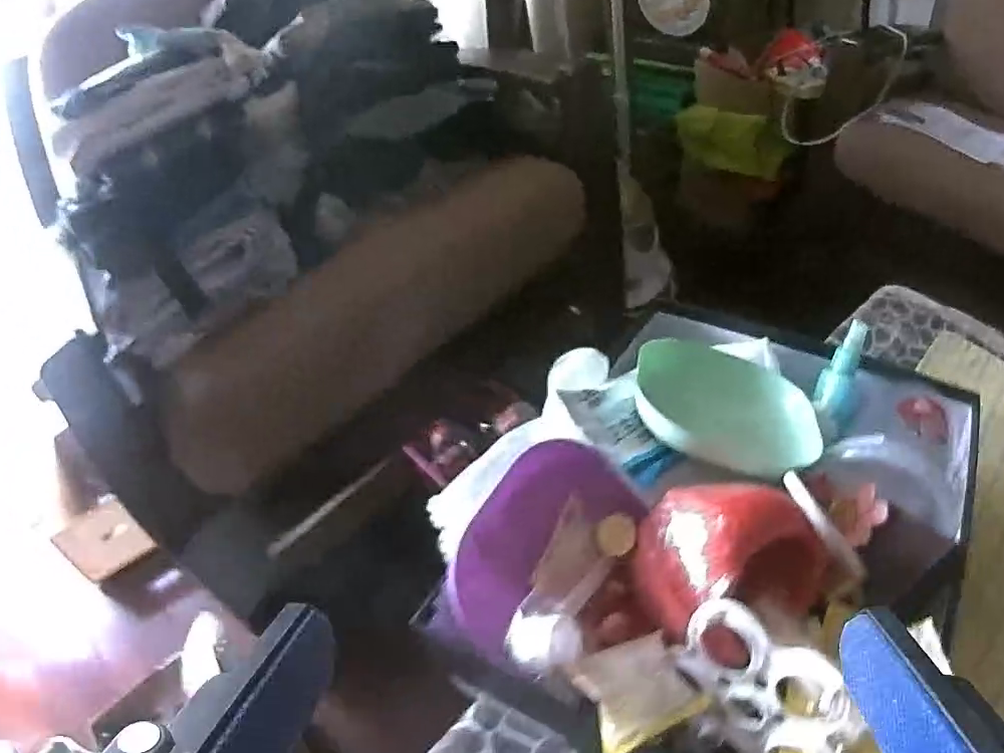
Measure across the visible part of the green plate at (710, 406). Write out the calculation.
Actual span ≈ 13.2 cm
Edges: (637, 378), (823, 446)
Span in the image = sqrt((823 - 637)^2 + (446 - 378)^2) = 198 px
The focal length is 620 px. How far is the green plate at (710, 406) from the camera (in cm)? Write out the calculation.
Depth = focal length * actual span / span in the image = 620 * 13.2 / 198 = 41.3 cm
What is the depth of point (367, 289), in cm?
73.3
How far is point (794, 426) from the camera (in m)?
0.409
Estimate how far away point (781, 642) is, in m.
0.288
